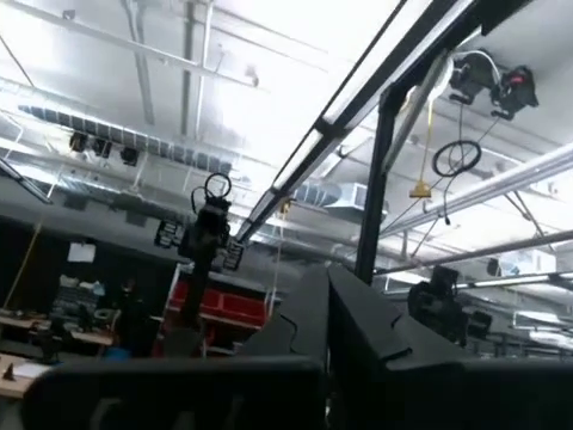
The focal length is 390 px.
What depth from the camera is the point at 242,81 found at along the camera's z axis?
2916mm

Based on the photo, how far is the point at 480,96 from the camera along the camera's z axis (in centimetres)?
233.1

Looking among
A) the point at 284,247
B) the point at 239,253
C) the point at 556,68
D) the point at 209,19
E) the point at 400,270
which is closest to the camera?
the point at 239,253

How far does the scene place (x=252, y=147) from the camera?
3725mm

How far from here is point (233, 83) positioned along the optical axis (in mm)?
2977

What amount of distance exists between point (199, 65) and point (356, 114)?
168.8 centimetres

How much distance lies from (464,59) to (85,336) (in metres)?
3.878

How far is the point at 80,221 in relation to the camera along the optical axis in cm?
471.1

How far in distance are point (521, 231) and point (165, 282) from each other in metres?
3.887

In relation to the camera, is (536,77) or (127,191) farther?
(127,191)

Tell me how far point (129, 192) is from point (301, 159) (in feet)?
9.977

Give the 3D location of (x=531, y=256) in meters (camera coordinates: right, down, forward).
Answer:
(2.616, 0.439, 4.042)

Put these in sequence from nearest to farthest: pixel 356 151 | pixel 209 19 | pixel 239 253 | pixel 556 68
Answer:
1. pixel 239 253
2. pixel 556 68
3. pixel 209 19
4. pixel 356 151

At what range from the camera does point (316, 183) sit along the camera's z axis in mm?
3863

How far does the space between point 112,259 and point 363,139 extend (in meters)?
3.276

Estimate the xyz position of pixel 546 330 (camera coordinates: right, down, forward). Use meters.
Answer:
(3.026, 1.343, 4.397)

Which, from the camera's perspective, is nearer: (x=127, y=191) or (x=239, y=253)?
(x=239, y=253)

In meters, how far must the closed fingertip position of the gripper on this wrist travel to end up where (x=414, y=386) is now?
0.060

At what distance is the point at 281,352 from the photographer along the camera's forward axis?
61 mm

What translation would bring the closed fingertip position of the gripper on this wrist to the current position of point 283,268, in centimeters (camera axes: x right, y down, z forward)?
(-5.1, 67.1, 492.3)

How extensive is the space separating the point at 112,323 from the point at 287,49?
3342 millimetres

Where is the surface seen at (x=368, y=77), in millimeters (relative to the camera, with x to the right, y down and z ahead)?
(297, -501, 1401)

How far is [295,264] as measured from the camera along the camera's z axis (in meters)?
5.100

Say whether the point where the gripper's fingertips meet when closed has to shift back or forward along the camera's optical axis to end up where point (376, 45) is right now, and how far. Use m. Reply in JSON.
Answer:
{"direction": "forward", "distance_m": 1.185}

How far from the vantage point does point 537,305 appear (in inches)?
177.44

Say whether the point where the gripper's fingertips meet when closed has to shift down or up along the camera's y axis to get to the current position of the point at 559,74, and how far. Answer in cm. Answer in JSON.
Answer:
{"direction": "up", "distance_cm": 77.9}

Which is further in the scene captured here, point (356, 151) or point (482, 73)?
point (356, 151)
